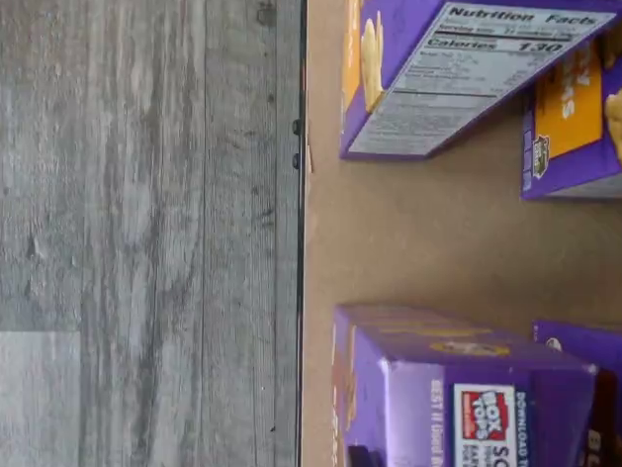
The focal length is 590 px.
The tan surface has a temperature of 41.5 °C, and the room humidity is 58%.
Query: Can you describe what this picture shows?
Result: Several purple food boxes sit on a tan surface beside a grey wood-look floor, seen from above.
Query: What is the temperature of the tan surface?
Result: The tan surface's temperature is 41.5 °C.
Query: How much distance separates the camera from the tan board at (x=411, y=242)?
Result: 32.9 cm
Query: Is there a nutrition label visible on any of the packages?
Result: Yes, one of the packages has a visible nutrition label.
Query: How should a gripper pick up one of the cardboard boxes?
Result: Grip it gently on two opposite sides so the thin cardboard isn't crushed.
